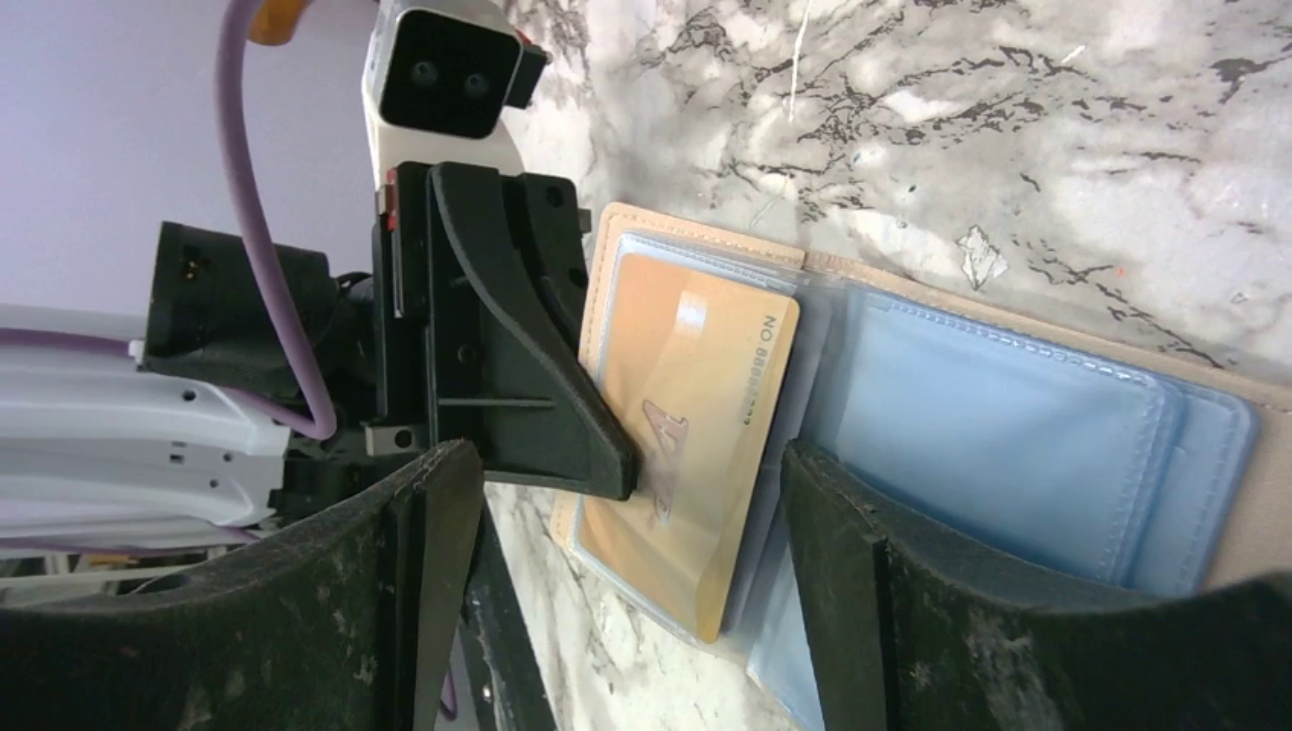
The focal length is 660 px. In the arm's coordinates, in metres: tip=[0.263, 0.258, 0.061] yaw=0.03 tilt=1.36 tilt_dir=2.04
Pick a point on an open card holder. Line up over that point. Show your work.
Open card holder: at (1218, 504)
Where the gripper would land: (698, 454)
Error right in the picture ≈ 0.090 m
Error up in the picture ≈ -0.013 m
Picture right, in the arm's axes = (cos(yaw), sin(yaw)) = (cos(0.03), sin(0.03)) = (1.000, 0.030)
Picture up, in the arm's axes = (-sin(yaw), cos(yaw)) = (-0.030, 1.000)
Move = error right * picture right + error up * picture up = 0.090 * (1.000, 0.030) + (-0.013) * (-0.030, 1.000) = (0.090, -0.010) m
Goal = tip + move = (0.263, 0.258) + (0.090, -0.010) = (0.353, 0.248) m
Distance to move = sqrt(0.090^2 + (-0.010)^2) = 0.091 m
Lined up to begin with (within 0.02 m)? 0.091 >= 0.02, so no
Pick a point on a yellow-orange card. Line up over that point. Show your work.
Yellow-orange card: at (687, 443)
Where the gripper would land: (698, 454)
Error right in the picture ≈ -0.001 m
Error up in the picture ≈ 0.003 m
Picture right, in the arm's axes = (cos(yaw), sin(yaw)) = (cos(0.03), sin(0.03)) = (1.000, 0.030)
Picture up, in the arm's axes = (-sin(yaw), cos(yaw)) = (-0.030, 1.000)
Move = error right * picture right + error up * picture up = -0.001 * (1.000, 0.030) + 0.003 * (-0.030, 1.000) = (-0.001, 0.003) m
Goal = tip + move = (0.263, 0.258) + (-0.001, 0.003) = (0.262, 0.261) m
Distance to move = sqrt((-0.001)^2 + 0.003^2) = 0.003 m
Lined up to begin with (within 0.02 m)? 0.003 < 0.02, so yes
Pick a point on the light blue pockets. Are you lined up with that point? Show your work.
Light blue pockets: at (991, 443)
Where the gripper would land: (698, 454)
Error right in the picture ≈ 0.062 m
Error up in the picture ≈ -0.003 m
Picture right, in the arm's axes = (cos(yaw), sin(yaw)) = (cos(0.03), sin(0.03)) = (1.000, 0.030)
Picture up, in the arm's axes = (-sin(yaw), cos(yaw)) = (-0.030, 1.000)
Move = error right * picture right + error up * picture up = 0.062 * (1.000, 0.030) + (-0.003) * (-0.030, 1.000) = (0.062, -0.001) m
Goal = tip + move = (0.263, 0.258) + (0.062, -0.001) = (0.325, 0.257) m
Distance to move = sqrt(0.062^2 + (-0.001)^2) = 0.062 m
Lined up (within 0.02 m)? 0.062 >= 0.02, so no
